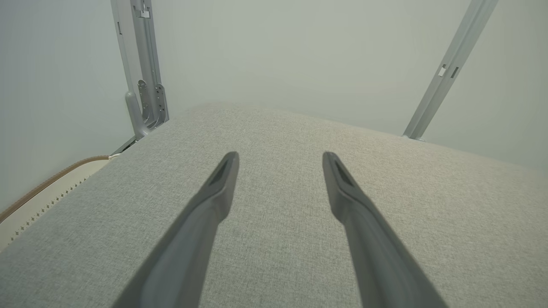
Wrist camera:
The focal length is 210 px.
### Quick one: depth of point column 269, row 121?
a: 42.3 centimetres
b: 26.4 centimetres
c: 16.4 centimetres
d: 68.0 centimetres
a: 42.3 centimetres

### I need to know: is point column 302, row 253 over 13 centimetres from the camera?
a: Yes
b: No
a: Yes

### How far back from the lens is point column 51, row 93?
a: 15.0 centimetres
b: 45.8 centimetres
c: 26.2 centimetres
b: 45.8 centimetres

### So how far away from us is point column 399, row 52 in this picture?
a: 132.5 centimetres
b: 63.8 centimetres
b: 63.8 centimetres

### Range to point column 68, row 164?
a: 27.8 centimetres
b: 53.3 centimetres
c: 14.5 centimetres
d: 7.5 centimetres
b: 53.3 centimetres

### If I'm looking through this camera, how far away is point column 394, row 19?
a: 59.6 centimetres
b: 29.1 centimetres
a: 59.6 centimetres

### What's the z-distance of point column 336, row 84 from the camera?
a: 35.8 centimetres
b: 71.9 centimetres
b: 71.9 centimetres

